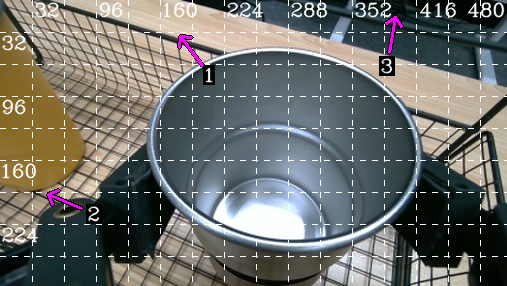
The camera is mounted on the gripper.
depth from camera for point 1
30.1cm.

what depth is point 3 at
154.0cm.

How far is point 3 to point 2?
185.8cm.

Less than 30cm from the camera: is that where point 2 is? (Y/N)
Y.

